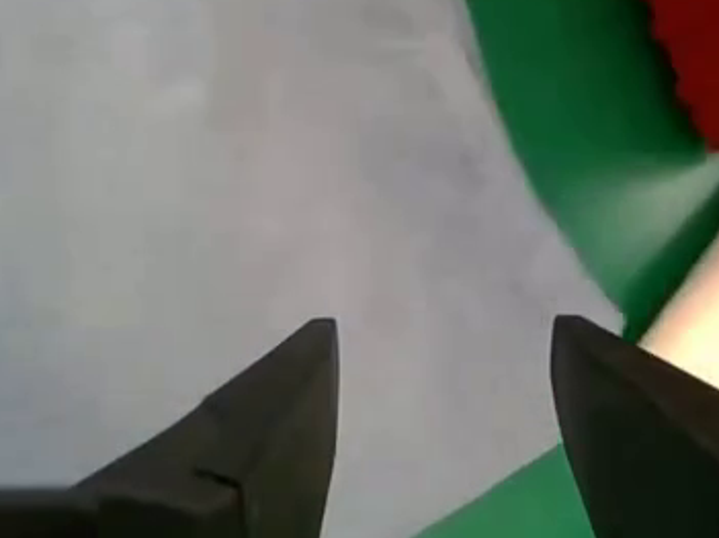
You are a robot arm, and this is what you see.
**Question:** From the viewpoint of this shot, is pixel (326, 109) under 50 cm away? True or false?
**Answer:** true

**Question:** Guess how far pixel (328, 68) is from the lens.
**Answer:** 22.8 cm

**Question:** From the camera, how far is pixel (121, 201)?
**Answer:** 18.8 cm

**Question:** Could you estimate how far pixel (150, 136) is from the camera?
**Answer:** 19.6 cm

**Question:** Answer this for the image: pixel (709, 266) closer to the camera than pixel (5, 178)? True or false?
**Answer:** false

